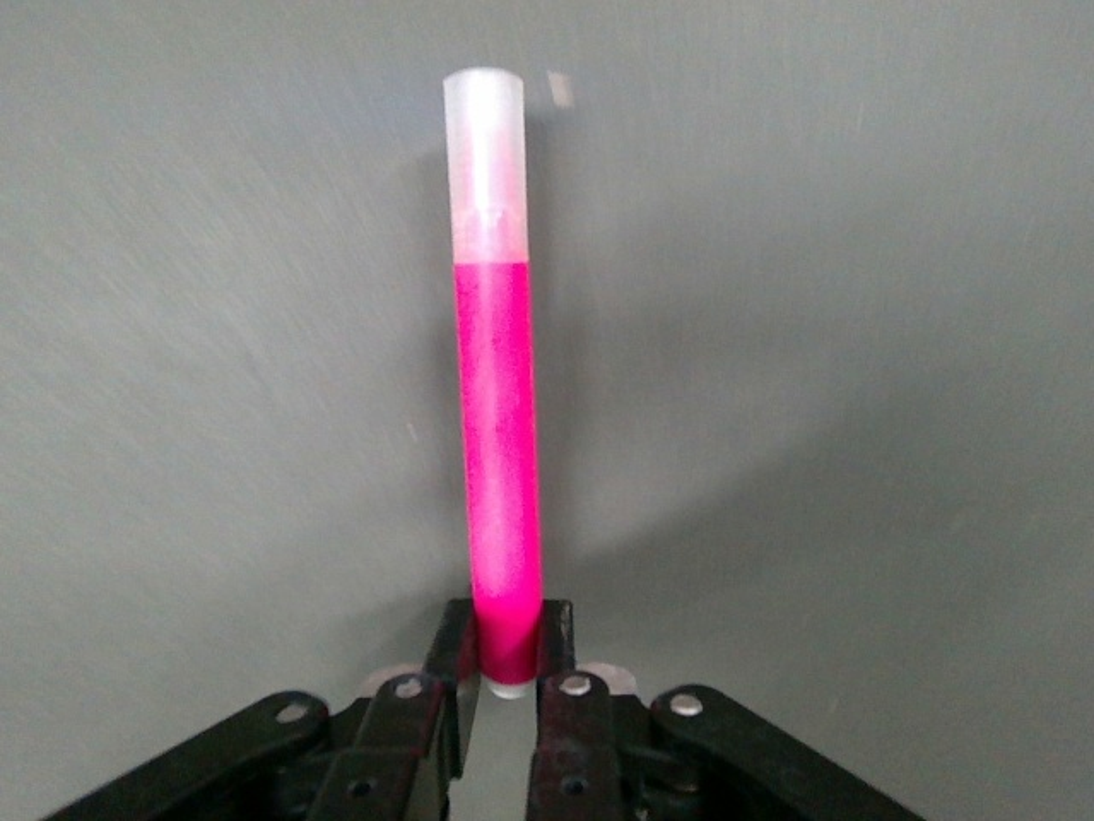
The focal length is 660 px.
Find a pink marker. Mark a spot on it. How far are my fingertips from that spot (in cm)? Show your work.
Where the fingertips would meet: at (510, 668), depth ≈ 16.4 cm
Pink marker: at (498, 445), depth ≈ 13.8 cm
Forward = object depth − fingertip depth = 13.8 − 16.4 = -2.6 cm
Right of the fingertips ≈ -0.1 cm
Down from the fingertips ≈ -5.6 cm
Distance = √(forward² + right² + down²) = √((-2.6)² + (-0.1)² + (-5.6)²) = 6.2 cm
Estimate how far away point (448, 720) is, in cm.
12.4
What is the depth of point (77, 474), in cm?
15.9
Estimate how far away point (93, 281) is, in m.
0.151
